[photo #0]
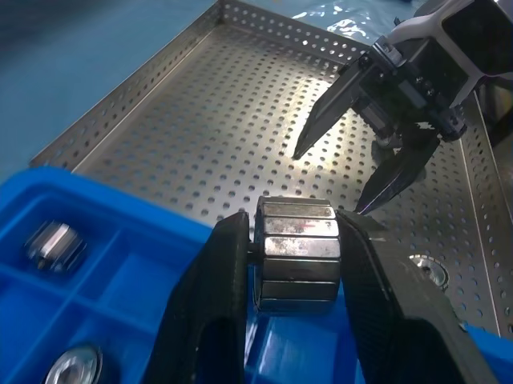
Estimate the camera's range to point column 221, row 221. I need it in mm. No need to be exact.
approx. 87 mm

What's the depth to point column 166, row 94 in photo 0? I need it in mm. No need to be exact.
approx. 354 mm

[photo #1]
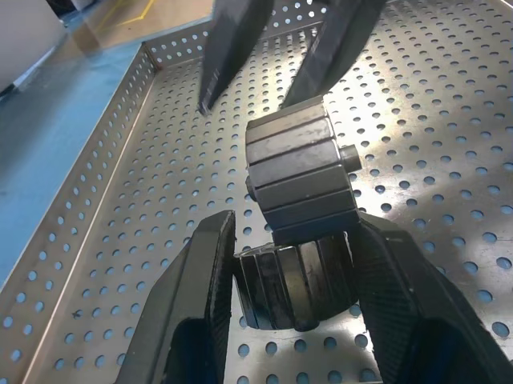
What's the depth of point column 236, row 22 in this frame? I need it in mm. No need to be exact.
approx. 91 mm

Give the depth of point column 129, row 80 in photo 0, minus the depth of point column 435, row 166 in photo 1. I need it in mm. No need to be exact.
125 mm

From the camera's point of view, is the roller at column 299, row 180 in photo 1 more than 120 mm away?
no

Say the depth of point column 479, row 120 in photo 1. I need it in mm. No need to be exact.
approx. 208 mm

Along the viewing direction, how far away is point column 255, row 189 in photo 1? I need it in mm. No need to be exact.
approx. 91 mm

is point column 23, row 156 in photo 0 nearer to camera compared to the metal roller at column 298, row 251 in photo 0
no

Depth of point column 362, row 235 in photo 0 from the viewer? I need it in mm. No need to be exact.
approx. 79 mm

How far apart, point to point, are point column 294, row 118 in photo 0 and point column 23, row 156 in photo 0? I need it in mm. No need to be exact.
approx. 280 mm

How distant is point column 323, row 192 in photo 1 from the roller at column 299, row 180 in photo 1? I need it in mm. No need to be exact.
approx. 7 mm

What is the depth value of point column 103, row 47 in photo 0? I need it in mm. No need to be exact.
approx. 385 mm

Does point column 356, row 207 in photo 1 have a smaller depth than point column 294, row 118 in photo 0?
yes

